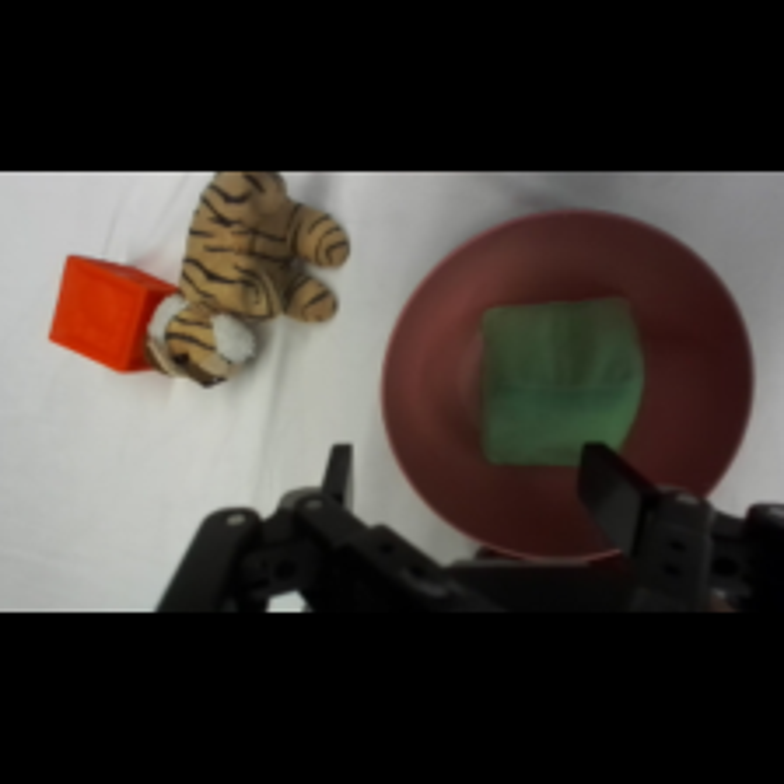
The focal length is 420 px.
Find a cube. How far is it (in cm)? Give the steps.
Location: (103, 309)
Edge pixels: (62, 297), (144, 327)
Size in pixels = √((144 - 62)² + (327 - 297)²) = 87 px
Physical size ≈ 5.6 cm
Distance = focal length · physical size / size in pixels = 420 · 5.6 / 87 = 27.0 cm
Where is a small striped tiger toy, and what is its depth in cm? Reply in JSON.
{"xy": [246, 239], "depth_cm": 23.4}
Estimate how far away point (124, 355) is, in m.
0.260
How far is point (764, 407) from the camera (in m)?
0.253
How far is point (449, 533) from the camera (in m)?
0.296
